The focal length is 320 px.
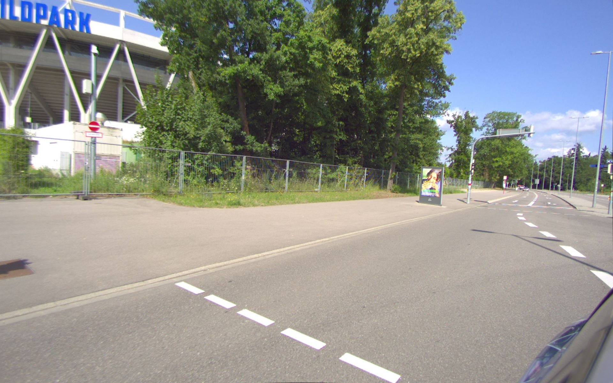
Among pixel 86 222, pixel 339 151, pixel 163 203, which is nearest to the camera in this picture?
pixel 86 222

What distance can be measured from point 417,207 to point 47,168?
2160 cm

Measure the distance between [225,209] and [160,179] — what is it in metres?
3.79

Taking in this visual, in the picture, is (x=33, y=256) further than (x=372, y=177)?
No

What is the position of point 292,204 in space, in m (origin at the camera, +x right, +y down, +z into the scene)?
(-0.43, 0.73, 14.10)

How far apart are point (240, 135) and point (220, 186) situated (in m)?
4.27

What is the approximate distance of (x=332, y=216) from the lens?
37.3 ft

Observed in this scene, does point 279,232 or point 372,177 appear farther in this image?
point 372,177

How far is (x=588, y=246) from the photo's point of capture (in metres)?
8.17

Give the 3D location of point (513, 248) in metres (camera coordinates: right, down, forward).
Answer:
(5.03, 1.38, 7.55)

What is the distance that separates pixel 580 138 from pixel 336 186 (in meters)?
47.6

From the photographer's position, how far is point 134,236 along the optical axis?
22.2ft

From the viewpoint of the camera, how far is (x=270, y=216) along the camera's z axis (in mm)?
10376

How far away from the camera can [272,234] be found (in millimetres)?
7901

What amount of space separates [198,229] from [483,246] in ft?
22.7

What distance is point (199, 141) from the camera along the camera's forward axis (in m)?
16.3

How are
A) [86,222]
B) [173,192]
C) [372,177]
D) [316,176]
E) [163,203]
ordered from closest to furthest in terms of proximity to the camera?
[86,222], [163,203], [173,192], [316,176], [372,177]

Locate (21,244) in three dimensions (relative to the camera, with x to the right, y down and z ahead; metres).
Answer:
(-5.04, 0.97, 5.68)

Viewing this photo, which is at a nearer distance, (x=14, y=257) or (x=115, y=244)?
(x=14, y=257)

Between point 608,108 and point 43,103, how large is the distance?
86.9m

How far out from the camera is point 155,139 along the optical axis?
609 inches

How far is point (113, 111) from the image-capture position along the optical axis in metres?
69.4

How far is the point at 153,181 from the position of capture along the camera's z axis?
42.7 feet
